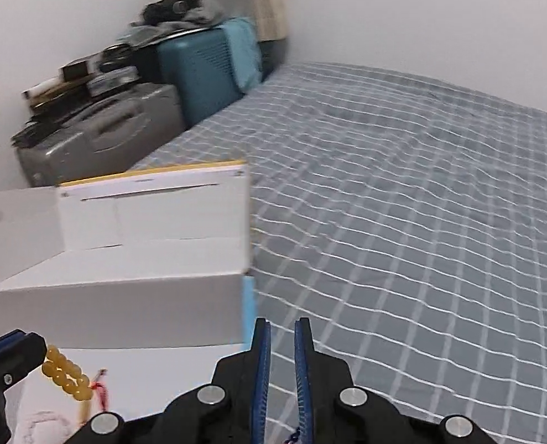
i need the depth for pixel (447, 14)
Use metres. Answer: about 0.826 metres
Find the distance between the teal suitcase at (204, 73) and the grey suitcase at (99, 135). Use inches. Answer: about 15.2 inches
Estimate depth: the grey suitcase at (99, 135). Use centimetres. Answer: about 73.7 centimetres
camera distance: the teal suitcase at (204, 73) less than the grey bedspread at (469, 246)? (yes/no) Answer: no
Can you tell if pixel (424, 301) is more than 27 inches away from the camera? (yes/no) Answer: no
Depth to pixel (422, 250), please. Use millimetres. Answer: about 497 millimetres
